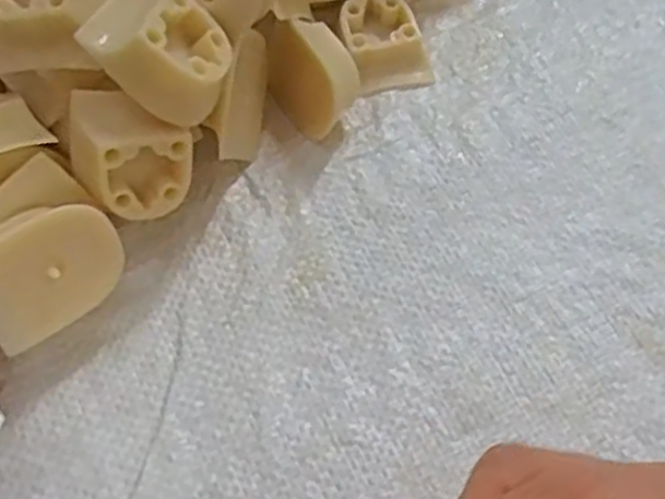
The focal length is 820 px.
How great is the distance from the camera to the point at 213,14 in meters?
0.27

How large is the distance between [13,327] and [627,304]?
0.21m

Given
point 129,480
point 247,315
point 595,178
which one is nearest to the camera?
point 129,480

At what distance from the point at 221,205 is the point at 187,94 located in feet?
0.20

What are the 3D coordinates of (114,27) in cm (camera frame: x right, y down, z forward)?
(-6.7, -6.8, 25.1)

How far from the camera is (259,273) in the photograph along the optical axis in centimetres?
29.5

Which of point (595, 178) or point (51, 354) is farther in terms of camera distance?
point (595, 178)

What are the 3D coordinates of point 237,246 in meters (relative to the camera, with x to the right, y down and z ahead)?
(-0.035, -0.001, 0.300)

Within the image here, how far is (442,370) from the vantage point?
0.913ft

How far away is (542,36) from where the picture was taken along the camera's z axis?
349 millimetres

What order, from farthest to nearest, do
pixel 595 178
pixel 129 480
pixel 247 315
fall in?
1. pixel 595 178
2. pixel 247 315
3. pixel 129 480

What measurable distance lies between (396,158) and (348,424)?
0.11m

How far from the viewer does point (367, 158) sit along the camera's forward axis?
31.9 centimetres

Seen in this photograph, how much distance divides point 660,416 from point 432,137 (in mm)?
133

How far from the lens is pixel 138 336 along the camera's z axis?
0.28 m

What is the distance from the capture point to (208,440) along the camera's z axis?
0.875ft

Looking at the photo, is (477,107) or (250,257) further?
(477,107)

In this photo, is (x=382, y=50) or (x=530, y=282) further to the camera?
(x=382, y=50)

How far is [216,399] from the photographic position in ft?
0.90

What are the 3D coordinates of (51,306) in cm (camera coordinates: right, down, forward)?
(-8.9, 1.8, 25.9)

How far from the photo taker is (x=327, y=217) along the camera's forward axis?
0.31m

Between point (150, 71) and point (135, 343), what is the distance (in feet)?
0.31

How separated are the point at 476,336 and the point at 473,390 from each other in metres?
0.02
